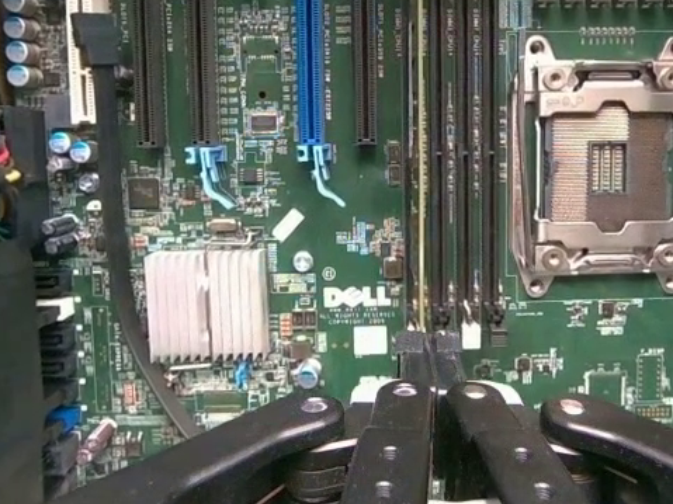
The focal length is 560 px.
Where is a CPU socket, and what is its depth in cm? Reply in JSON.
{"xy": [606, 131], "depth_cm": 21.8}
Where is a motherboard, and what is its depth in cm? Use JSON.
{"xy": [417, 101], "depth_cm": 21.5}
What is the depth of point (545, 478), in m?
0.077
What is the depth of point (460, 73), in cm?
21.6
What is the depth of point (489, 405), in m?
0.104
